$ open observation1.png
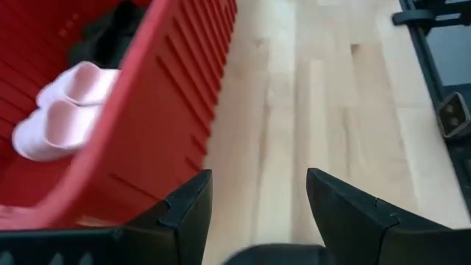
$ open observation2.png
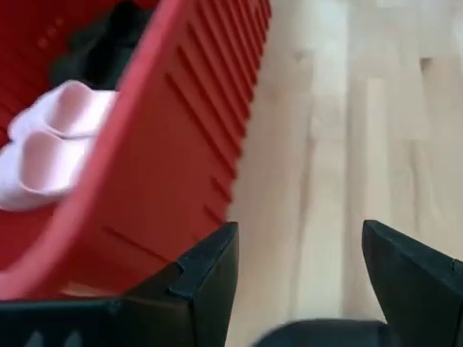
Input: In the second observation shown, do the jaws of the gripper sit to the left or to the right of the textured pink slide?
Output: right
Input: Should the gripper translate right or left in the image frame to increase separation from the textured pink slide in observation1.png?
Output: right
